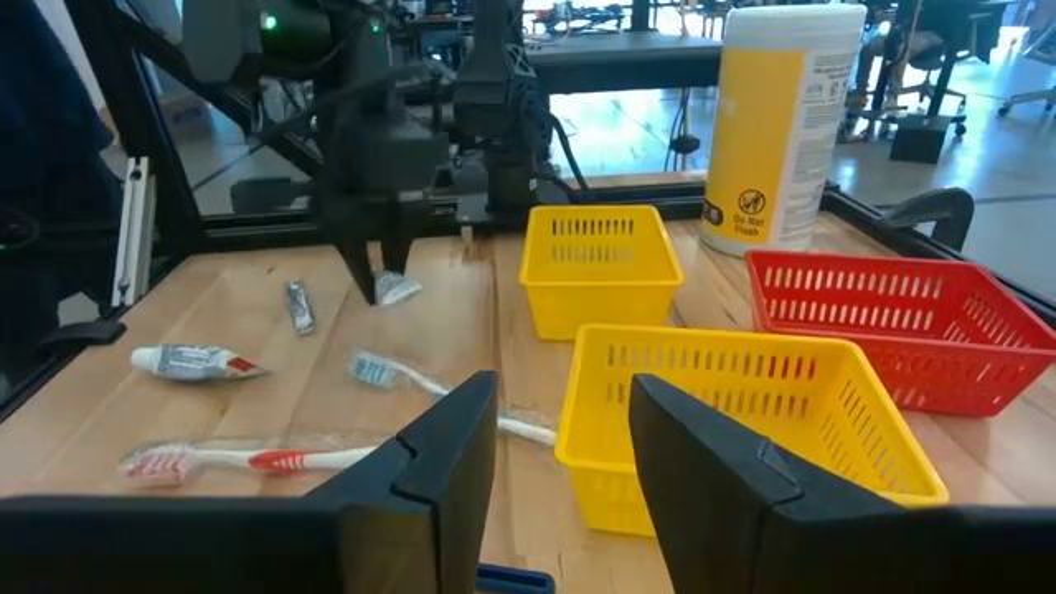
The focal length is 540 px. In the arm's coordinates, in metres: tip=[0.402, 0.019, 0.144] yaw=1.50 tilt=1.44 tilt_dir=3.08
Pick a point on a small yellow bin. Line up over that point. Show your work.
Small yellow bin: pixel (599, 263)
Spot straight below the gripper: below the picture
Error right in the picture ≈ 0.053 m
Error up in the picture ≈ 0.368 m
Picture right, in the arm's axes = (cos(yaw), sin(yaw)) = (cos(1.50), sin(1.50)) = (0.071, 0.997)
Picture up, in the arm's axes = (-sin(yaw), cos(yaw)) = (-0.997, 0.071)
Move = error right * picture right + error up * picture up = 0.053 * (0.071, 0.997) + 0.368 * (-0.997, 0.071) = (-0.363, 0.079) m
Goal = tip + move = (0.402, 0.019) + (-0.363, 0.079) = (0.039, 0.098) m
Length of the move = sqrt((-0.363)^2 + 0.079^2) = 0.371 m
Lined up before the move (within 0.02 m)? 0.371 >= 0.02, so no
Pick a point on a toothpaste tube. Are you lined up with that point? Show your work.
Toothpaste tube: pixel (177, 362)
Spot straight below the gripper: below the picture
Error right in the picture ≈ -0.257 m
Error up in the picture ≈ 0.219 m
Picture right, in the arm's axes = (cos(yaw), sin(yaw)) = (cos(1.50), sin(1.50)) = (0.071, 0.997)
Picture up, in the arm's axes = (-sin(yaw), cos(yaw)) = (-0.997, 0.071)
Move = error right * picture right + error up * picture up = -0.257 * (0.071, 0.997) + 0.219 * (-0.997, 0.071) = (-0.237, -0.241) m
Goal = tip + move = (0.402, 0.019) + (-0.237, -0.241) = (0.165, -0.222) m
Length of the move = sqrt((-0.237)^2 + (-0.241)^2) = 0.338 m
Lined up (within 0.02 m)? 0.338 >= 0.02, so no
